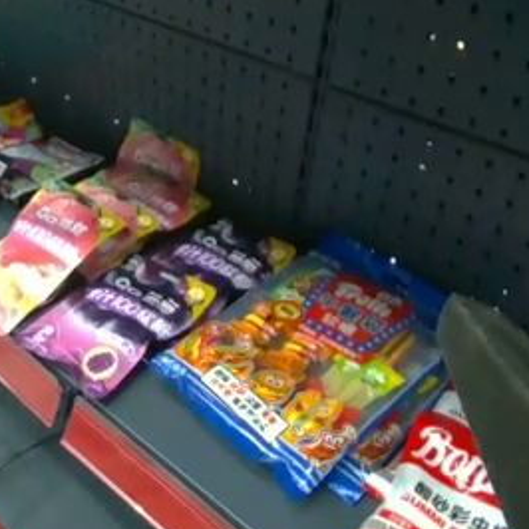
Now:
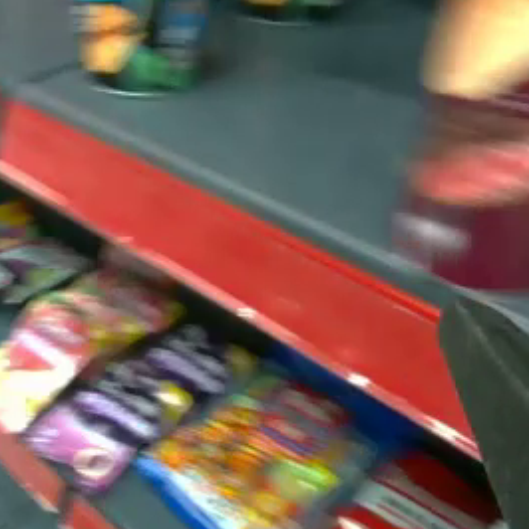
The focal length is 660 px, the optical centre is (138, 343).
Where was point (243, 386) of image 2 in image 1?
[282, 279]
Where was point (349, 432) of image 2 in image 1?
[414, 328]
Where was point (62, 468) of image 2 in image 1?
[60, 369]
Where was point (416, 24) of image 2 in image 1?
out of view
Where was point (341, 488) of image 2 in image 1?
[404, 388]
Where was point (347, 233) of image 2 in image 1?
out of view
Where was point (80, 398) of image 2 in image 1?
[86, 295]
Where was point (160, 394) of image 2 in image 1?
[181, 290]
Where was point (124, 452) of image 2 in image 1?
[133, 350]
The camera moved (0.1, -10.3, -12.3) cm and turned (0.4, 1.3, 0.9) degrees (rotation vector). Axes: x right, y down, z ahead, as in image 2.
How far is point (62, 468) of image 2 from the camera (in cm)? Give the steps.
Same point in image 1: (60, 369)
Lens distortion: small
Corrected for the turn = (60, 369) rotated by (-0.4, -1.3, -0.9) degrees = (45, 375)
Disparity in y = 375 - 468 = -93 px
Pixels from centre = 375 - 343 = 32 px
Depth = (focal length · move down - pixels from centre · move ahead) / disparity = (660 · (-10.3) - 32 · (-12.3)) / (-93) = (-6798 - (-393.6)) / (-93) = -6404.4 / (-93) = 68.9 cm
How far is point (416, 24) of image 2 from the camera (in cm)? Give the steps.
Same point in image 1: out of view, so can't triangulate
Depth ≈ 44.7 cm
